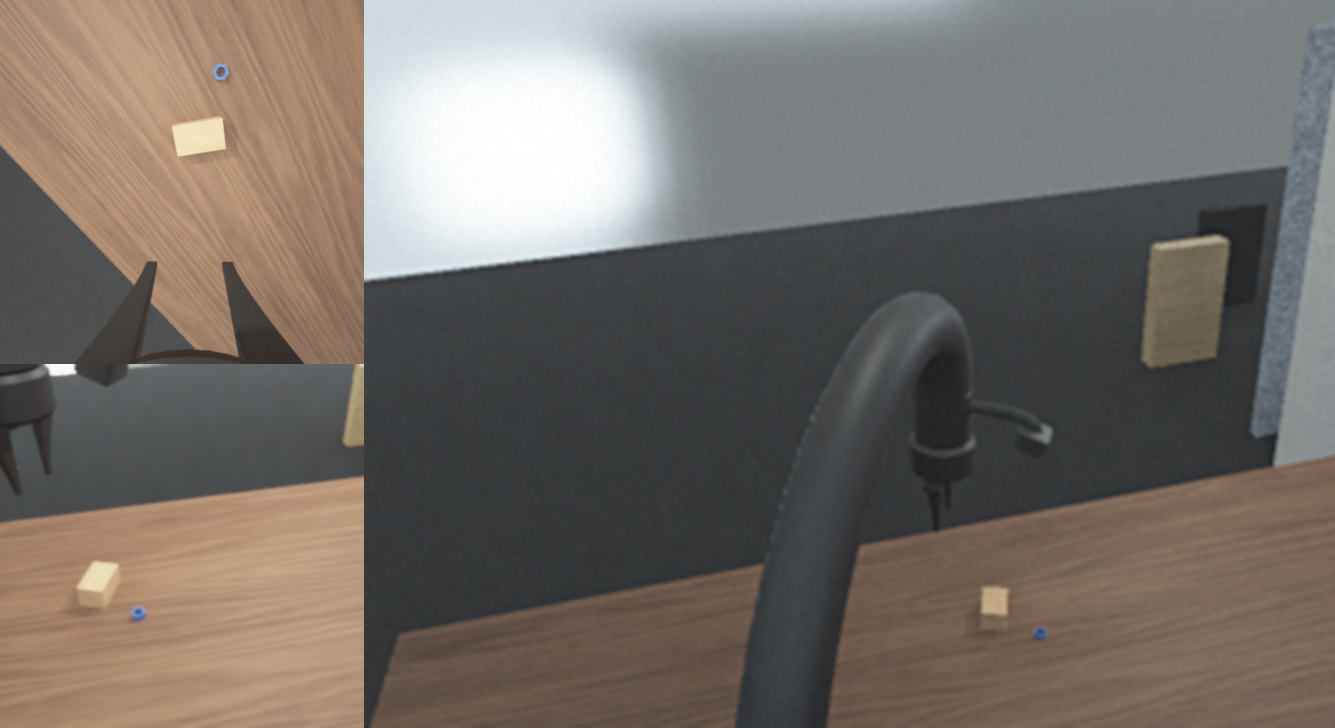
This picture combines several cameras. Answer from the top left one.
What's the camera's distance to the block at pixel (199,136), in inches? Roughly 8.1in.
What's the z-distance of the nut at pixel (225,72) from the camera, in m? Roughly 0.200m.
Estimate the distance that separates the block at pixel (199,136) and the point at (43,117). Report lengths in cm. It's about 16.1cm.
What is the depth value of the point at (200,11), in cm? About 19.0cm.
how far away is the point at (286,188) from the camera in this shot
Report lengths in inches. Close to 9.6in.
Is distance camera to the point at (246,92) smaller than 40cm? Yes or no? Yes.
